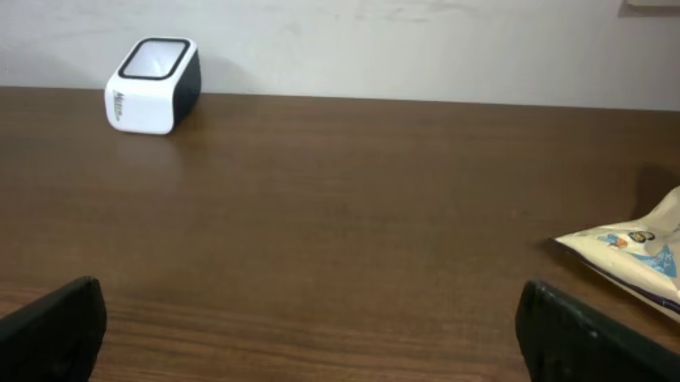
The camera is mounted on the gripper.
[request] Can you see if the packet is left of the fingertips? (yes/no)
[reply] No
